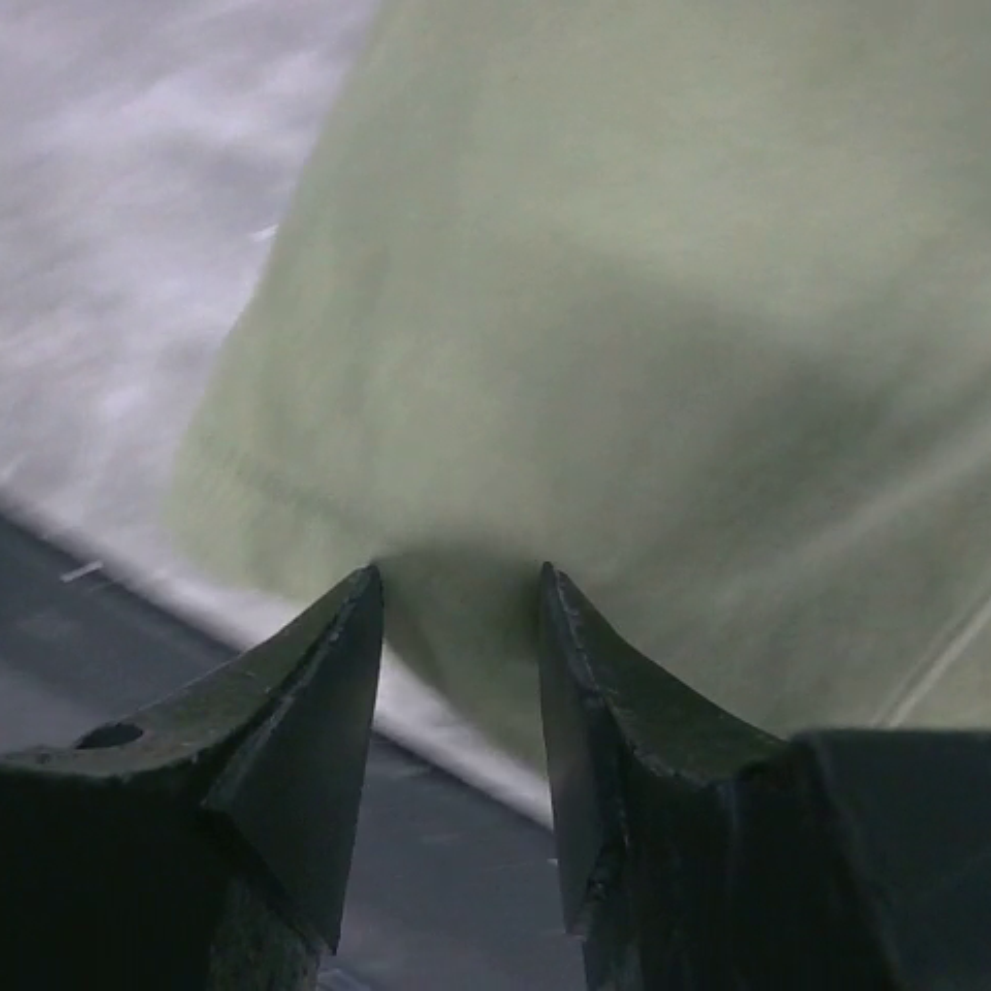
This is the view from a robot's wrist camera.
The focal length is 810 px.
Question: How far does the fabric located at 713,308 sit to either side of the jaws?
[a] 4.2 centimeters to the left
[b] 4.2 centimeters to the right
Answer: b

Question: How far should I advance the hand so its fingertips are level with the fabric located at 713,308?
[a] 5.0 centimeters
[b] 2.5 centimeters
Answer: b

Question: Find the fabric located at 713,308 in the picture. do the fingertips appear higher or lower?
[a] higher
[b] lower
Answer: b

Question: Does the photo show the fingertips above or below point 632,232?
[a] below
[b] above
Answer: a

